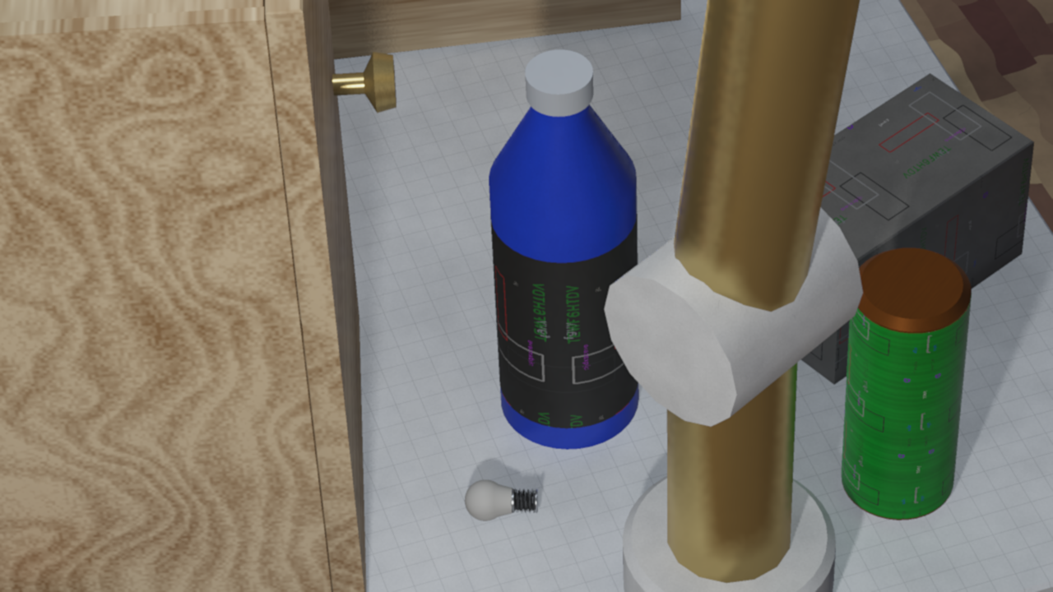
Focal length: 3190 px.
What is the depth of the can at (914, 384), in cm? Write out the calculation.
Physical size ≈ 5.2 cm
Opposite edges: (846, 378), (962, 389)
Apparent size = √((962 − 846)² + (389 − 378)²) = 117 px
Distance from the camera = focal length × physical size ÷ apparent size = 3190 × 5.2 ÷ 117 = 141.8 cm
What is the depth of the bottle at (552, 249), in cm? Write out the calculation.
Physical size ≈ 6.6 cm
Opposite edges: (492, 251), (636, 247)
Apparent size = √((636 − 492)² + (251 − 247)²) = 144 px
Distance from the camera = focal length × physical size ÷ apparent size = 3190 × 6.6 ÷ 144 = 146.2 cm
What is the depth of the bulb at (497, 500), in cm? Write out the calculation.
Physical size ≈ 3.4 cm
Opposite edges: (465, 500), (537, 500)
Apparent size = 537 − 465 = 72 px
Distance from the camera = focal length × physical size ÷ apparent size = 3190 × 3.4 ÷ 72 = 150.6 cm
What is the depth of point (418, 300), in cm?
160.7
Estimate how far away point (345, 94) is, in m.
1.45
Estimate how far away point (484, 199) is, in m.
1.66
